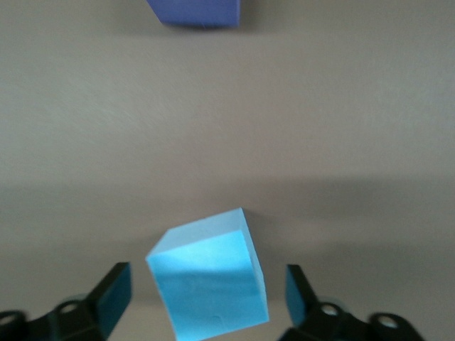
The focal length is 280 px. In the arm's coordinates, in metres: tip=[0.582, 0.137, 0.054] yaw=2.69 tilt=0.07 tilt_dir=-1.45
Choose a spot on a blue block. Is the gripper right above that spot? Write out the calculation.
Blue block: pixel (210, 280)
Where the gripper would land: (211, 271)
Error right in the image ≈ 0.000 m
Error up in the image ≈ -0.002 m
Image right, in the arm's axes = (cos(yaw), sin(yaw)) = (cos(2.69), sin(2.69)) = (-0.900, 0.436)
Image up, in the arm's axes = (-sin(yaw), cos(yaw)) = (-0.436, -0.900)
Move = error right * image right + error up * image up = 0.000 * (-0.900, 0.436) + (-0.002) * (-0.436, -0.900) = (0.001, 0.002) m
Goal = tip + move = (0.582, 0.137) + (0.001, 0.002) = (0.583, 0.139) m
Length of the move = sqrt(0.001^2 + 0.002^2) = 0.002 m
Lined up (within 0.02 m)? 0.002 < 0.02, so yes
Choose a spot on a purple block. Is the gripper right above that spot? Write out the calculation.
Purple block: pixel (195, 11)
Where the gripper would land: (211, 271)
Error right in the image ≈ -0.009 m
Error up in the image ≈ 0.162 m
Image right, in the arm's axes = (cos(yaw), sin(yaw)) = (cos(2.69), sin(2.69)) = (-0.900, 0.436)
Image up, in the arm's axes = (-sin(yaw), cos(yaw)) = (-0.436, -0.900)
Move = error right * image right + error up * image up = -0.009 * (-0.900, 0.436) + 0.162 * (-0.436, -0.900) = (-0.063, -0.150) m
Goal = tip + move = (0.582, 0.137) + (-0.063, -0.150) = (0.519, -0.013) m
Length of the move = sqrt((-0.063)^2 + (-0.150)^2) = 0.163 m
Lined up (within 0.02 m)? 0.163 >= 0.02, so no
